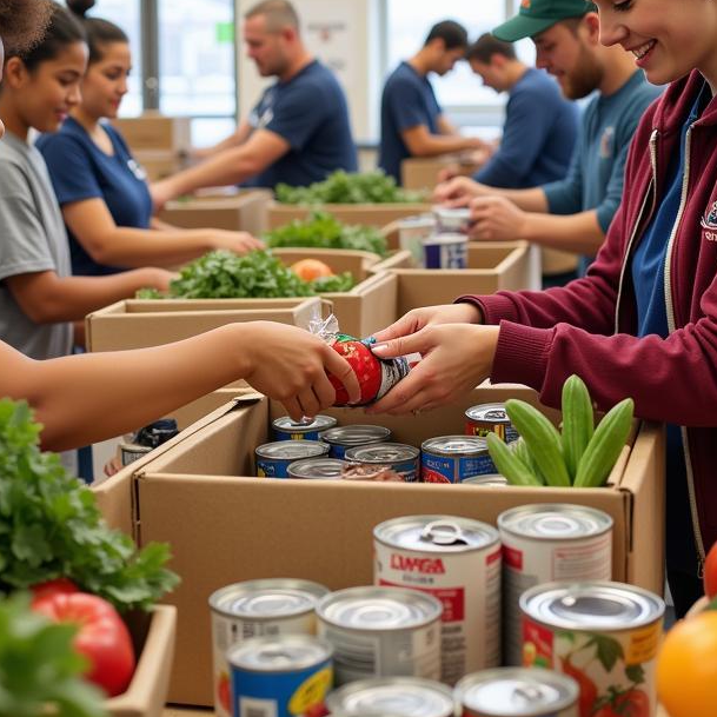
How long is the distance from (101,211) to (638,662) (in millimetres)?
2614

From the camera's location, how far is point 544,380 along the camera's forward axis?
167 cm

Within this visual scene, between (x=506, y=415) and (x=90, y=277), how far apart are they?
1.90 meters

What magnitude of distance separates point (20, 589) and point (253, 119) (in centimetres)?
536

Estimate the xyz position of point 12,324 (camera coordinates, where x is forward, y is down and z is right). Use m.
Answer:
(3.06, -0.08, -0.77)

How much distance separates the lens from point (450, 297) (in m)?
3.27

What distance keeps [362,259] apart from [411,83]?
3797 millimetres

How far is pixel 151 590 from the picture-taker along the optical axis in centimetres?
121

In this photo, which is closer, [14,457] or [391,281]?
[14,457]

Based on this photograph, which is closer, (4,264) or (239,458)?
(239,458)

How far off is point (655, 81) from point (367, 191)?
298 centimetres

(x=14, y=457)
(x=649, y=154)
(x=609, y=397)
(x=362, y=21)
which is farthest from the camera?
(x=362, y=21)

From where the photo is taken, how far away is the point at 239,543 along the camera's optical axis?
1.44 meters

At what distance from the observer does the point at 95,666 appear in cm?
108

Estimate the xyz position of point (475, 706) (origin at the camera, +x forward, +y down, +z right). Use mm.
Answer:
(1035, 257, 86)

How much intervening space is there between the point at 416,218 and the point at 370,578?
2.57 meters

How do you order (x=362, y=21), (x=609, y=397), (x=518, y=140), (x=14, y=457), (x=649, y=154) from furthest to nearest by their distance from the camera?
1. (x=362, y=21)
2. (x=518, y=140)
3. (x=649, y=154)
4. (x=609, y=397)
5. (x=14, y=457)

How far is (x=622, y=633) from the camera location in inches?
45.3

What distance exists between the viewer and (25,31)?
1.82 metres

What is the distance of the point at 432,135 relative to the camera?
7.33m

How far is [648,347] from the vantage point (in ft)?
5.31

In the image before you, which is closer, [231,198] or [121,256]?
[121,256]

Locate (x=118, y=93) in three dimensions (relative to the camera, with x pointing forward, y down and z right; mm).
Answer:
(3876, -751, -681)
